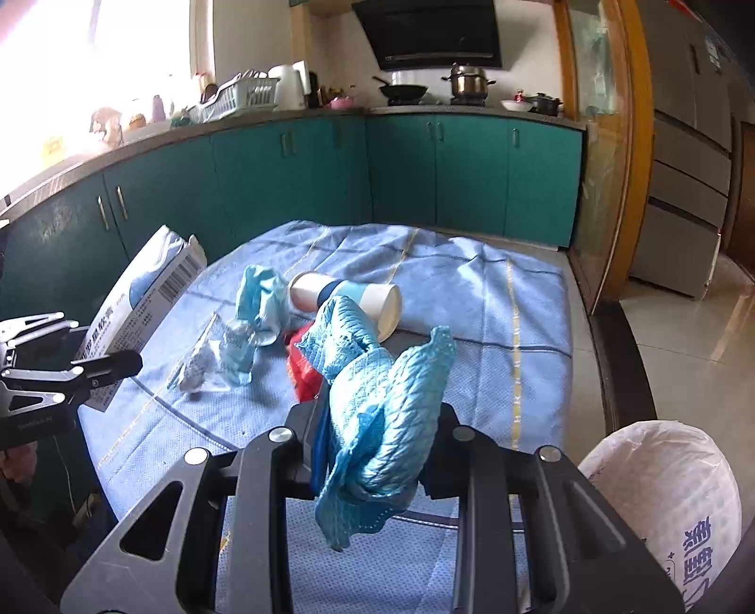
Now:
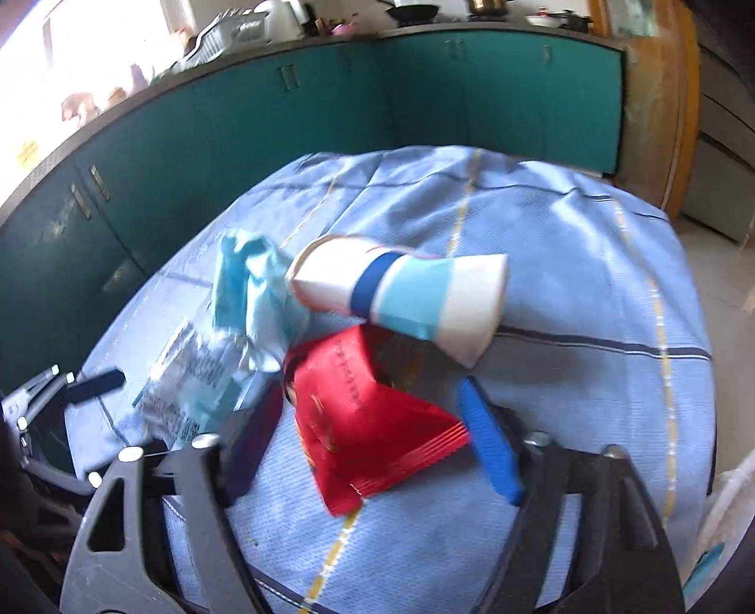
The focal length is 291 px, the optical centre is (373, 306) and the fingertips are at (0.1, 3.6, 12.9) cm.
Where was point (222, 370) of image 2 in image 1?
[243, 340]
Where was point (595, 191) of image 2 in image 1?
[494, 257]
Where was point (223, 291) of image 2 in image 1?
[244, 298]
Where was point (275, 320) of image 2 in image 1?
[276, 313]
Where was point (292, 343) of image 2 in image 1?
[282, 327]
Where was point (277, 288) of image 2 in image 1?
[279, 295]
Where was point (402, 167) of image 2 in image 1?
[362, 239]
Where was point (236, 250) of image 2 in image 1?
[255, 275]
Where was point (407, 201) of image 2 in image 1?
[359, 262]
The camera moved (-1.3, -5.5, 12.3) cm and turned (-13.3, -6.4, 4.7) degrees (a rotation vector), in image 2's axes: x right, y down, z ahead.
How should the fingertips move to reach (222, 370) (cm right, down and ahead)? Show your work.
In image 1: (243, 340)
Lens distortion: noticeable, but triangulation still works here
With the camera's turn undone = (243, 340) rotated by (13.3, 6.4, -4.7) degrees = (281, 281)
Parallax in y = 281 - 370 = -89 px
Pixels from centre = 281 - 306 = -25 px
Depth = (focal length * move down - pixels from centre * move ahead) / parallax = (291 * (-5.5) - (-25) * 12.3) / (-89) = (-1600.5 - (-307.5)) / (-89) = -1293 / (-89) = 14.5 cm
Right of the camera ~ -8.5 cm
Down from the camera ~ 3.6 cm
Offset = (right, down, depth) - fingertips = (-8.5, 3.6, 14.5) - (0.1, 3.6, 12.9) = (-8.6, 0.0, 1.6) cm
Would the fingertips close on that exact spot? no
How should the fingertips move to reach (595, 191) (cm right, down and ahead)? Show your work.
In image 1: (494, 257)
Lens distortion: too large to triangulate
Depth ~ 20.2 cm
Right of the camera ~ 21.2 cm
Down from the camera ~ -11.0 cm
Offset = (right, down, depth) - fingertips = (21.2, -11.0, 20.2) - (0.1, 3.6, 12.9) = (21.1, -14.6, 7.3) cm
Would the fingertips close on that exact spot? no
